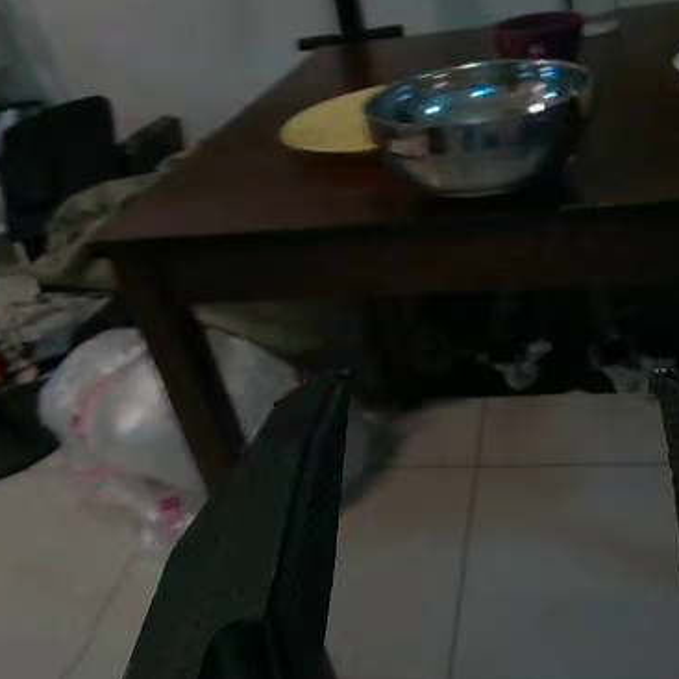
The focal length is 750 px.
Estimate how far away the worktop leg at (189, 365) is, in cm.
62.9
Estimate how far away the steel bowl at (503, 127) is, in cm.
49.8
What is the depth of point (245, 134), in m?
0.773
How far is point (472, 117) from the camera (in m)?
0.572
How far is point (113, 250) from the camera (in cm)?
59.4
